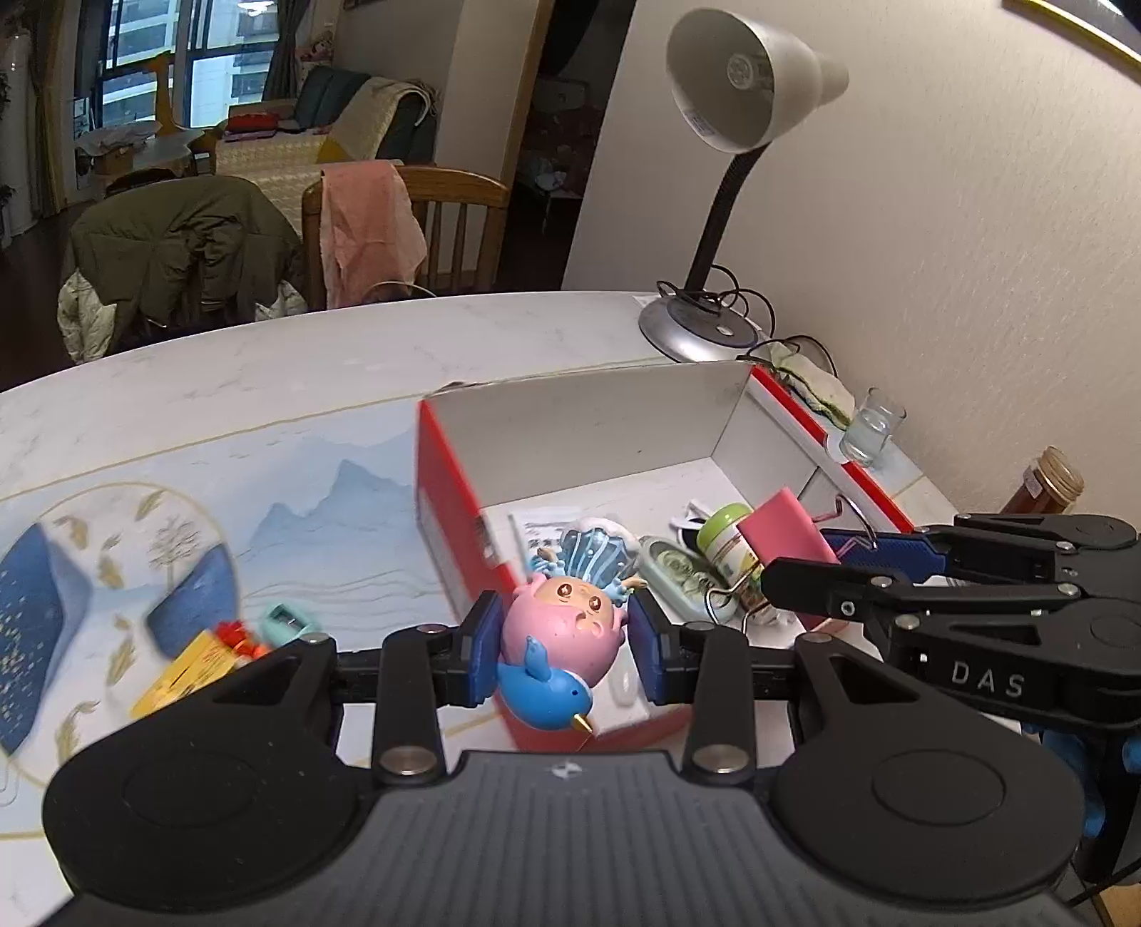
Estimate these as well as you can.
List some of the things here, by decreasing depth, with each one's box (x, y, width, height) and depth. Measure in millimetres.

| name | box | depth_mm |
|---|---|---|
| wooden chair | [302, 165, 208, 146] | 1017 |
| dark green jacket | [70, 175, 235, 162] | 849 |
| clear glass cup | [840, 387, 66, 79] | 533 |
| red and white box | [416, 362, 497, 390] | 432 |
| desk lamp | [640, 9, 208, 353] | 373 |
| yellow packet | [130, 630, 107, 89] | 232 |
| pink block | [737, 487, 102, 143] | 186 |

